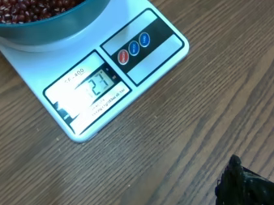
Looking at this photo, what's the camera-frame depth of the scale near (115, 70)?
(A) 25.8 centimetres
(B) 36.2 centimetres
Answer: A
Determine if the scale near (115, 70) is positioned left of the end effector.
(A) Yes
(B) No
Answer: B
